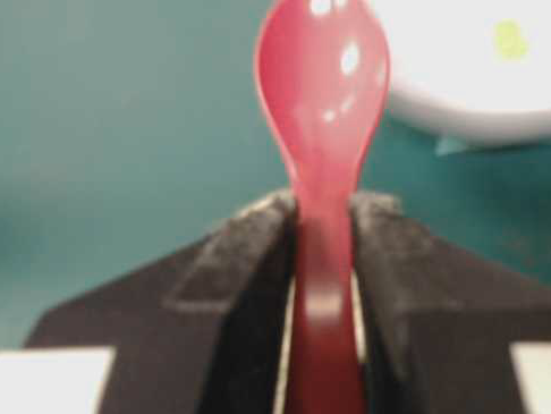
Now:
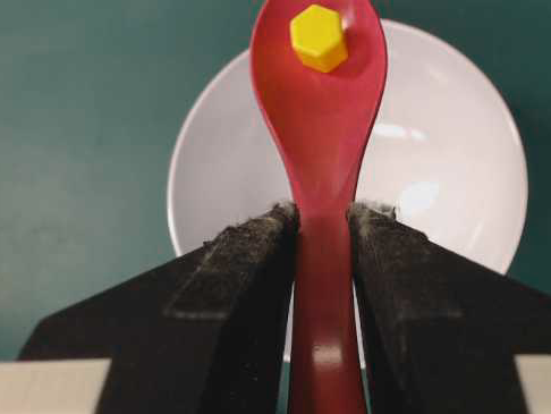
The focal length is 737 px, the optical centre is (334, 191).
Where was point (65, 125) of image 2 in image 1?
[175, 18]
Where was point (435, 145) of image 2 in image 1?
out of view
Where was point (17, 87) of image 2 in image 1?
out of view
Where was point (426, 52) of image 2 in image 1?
out of view
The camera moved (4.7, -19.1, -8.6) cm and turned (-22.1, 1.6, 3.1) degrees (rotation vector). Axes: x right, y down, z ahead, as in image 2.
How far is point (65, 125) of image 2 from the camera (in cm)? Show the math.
Match in image 1: (175, 18)
Lens distortion: small
With the camera's turn undone = (175, 18) rotated by (22.1, -1.6, -3.1) degrees = (101, -321)
Disparity in y = -321 - 125 = -446 px
Pixels from centre = -321 - 191 = -512 px
Depth = (focal length * move down - pixels from centre * move ahead) / disparity = (737 * (-19.1) - (-512) * (-8.6)) / (-446) = (-14076.7 - 4403.2) / (-446) = -18479.9 / (-446) = 41.4 cm
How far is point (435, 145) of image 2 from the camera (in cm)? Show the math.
Match in image 1: out of view, so can't triangulate
Depth ≈ 36.7 cm
